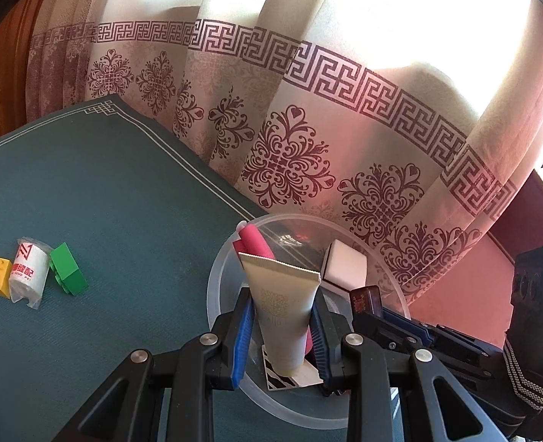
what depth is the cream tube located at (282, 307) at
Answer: 10.1 cm.
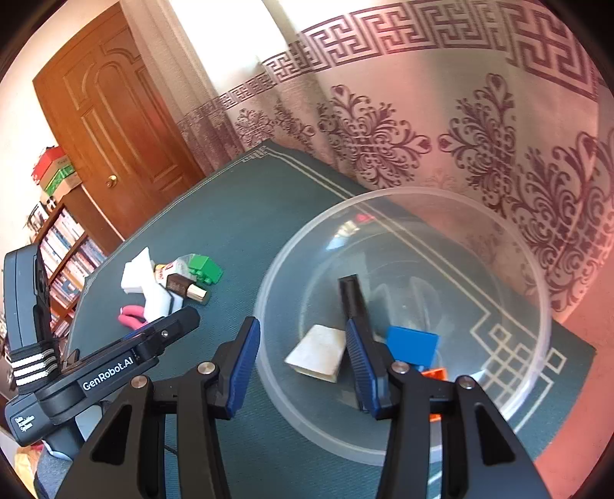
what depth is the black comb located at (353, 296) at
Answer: 16.4 cm.
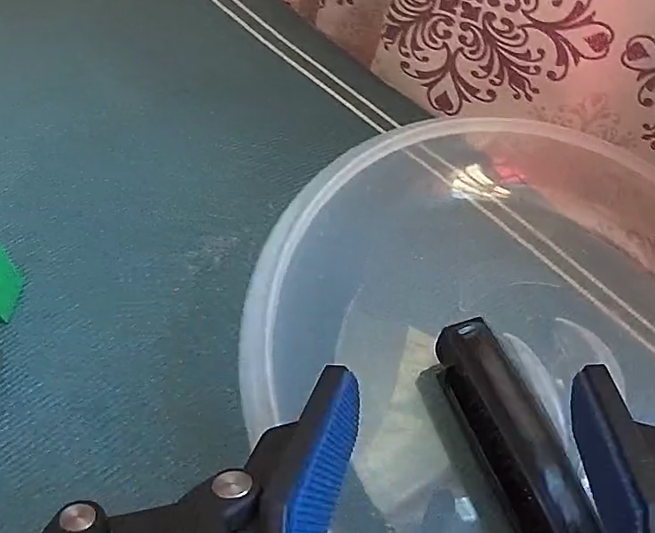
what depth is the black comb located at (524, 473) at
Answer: 14.4 cm.
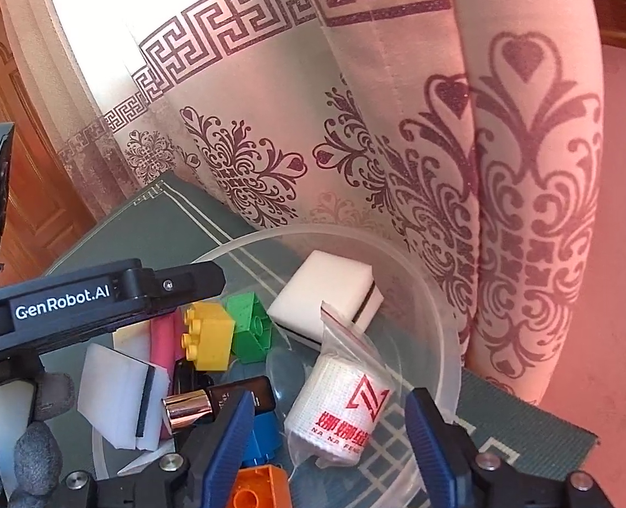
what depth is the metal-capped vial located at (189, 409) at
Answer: 14.2 cm.
